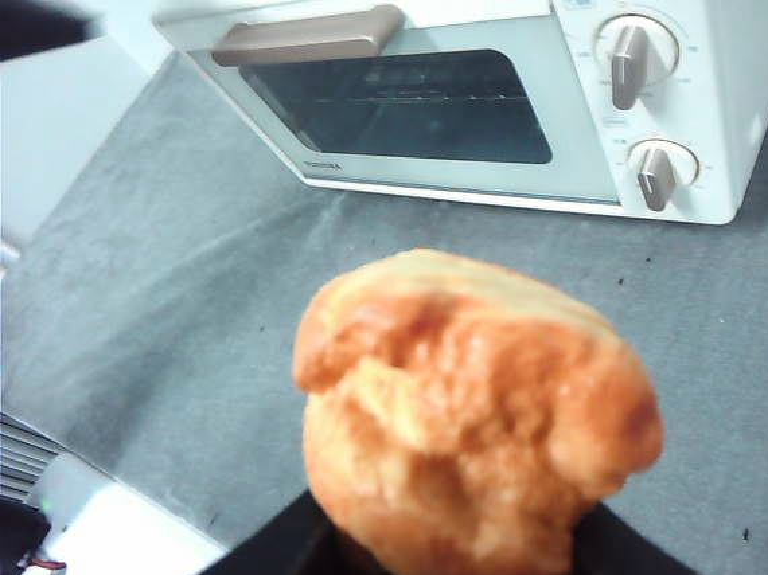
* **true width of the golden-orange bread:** 4.8 centimetres.
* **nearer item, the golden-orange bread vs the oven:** The golden-orange bread.
